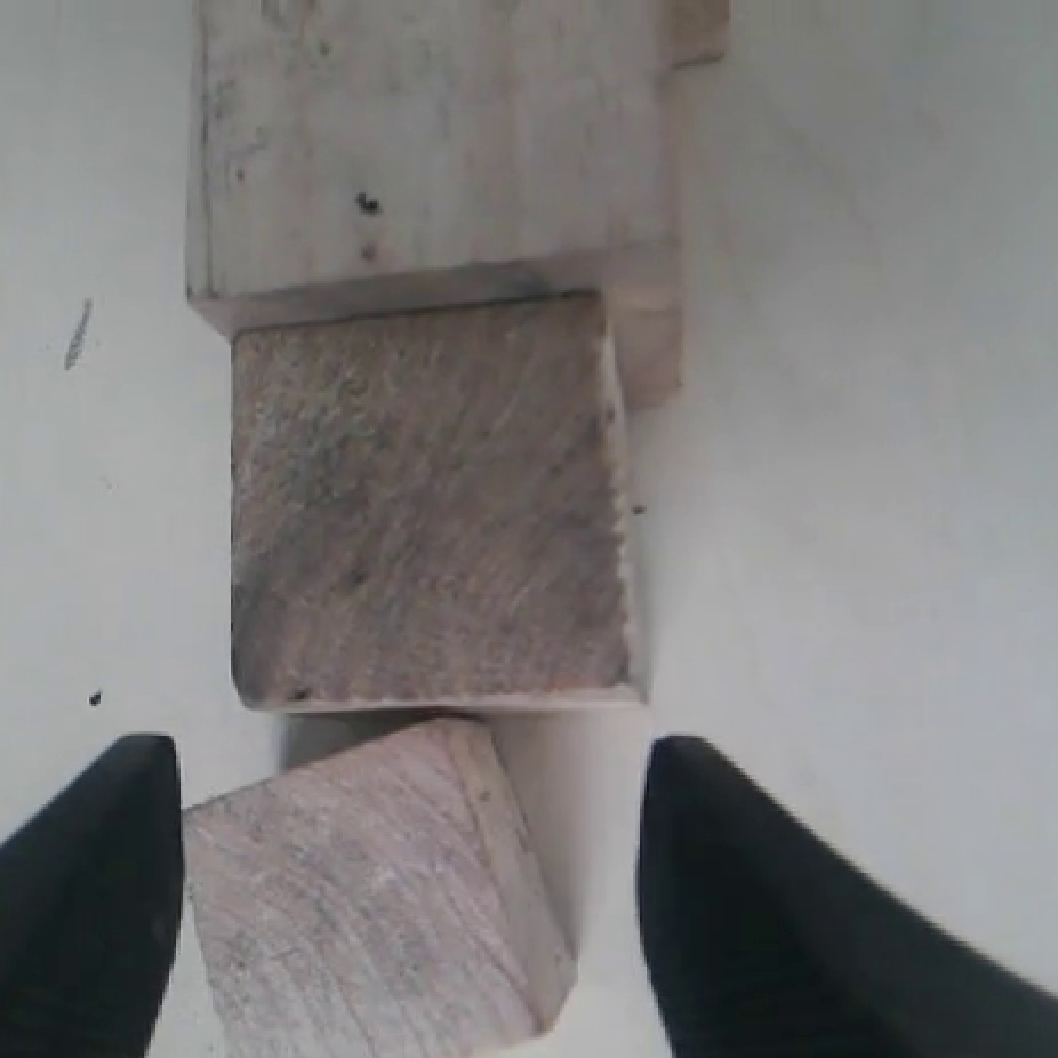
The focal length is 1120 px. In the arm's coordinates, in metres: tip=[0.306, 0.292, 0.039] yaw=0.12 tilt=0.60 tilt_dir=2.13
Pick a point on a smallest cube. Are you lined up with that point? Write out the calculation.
Smallest cube: at (382, 942)
Going straight down, the gripper lands at: (461, 808)
Offset right in the picture: about -0.009 m
Offset up in the picture: about -0.016 m
Picture right, in the arm's axes = (cos(yaw), sin(yaw)) = (cos(0.12), sin(0.12)) = (0.993, 0.120)
Picture up, in the arm's axes = (-sin(yaw), cos(yaw)) = (-0.120, 0.993)
Move = offset right * picture right + offset up * picture up = -0.009 * (0.993, 0.120) + (-0.016) * (-0.120, 0.993) = (-0.007, -0.017) m
Goal = tip + move = (0.306, 0.292) + (-0.007, -0.017) = (0.299, 0.275) m
Length of the move = sqrt((-0.007)^2 + (-0.017)^2) = 0.018 m
Lined up (within 0.02 m)? 0.018 < 0.02, so yes
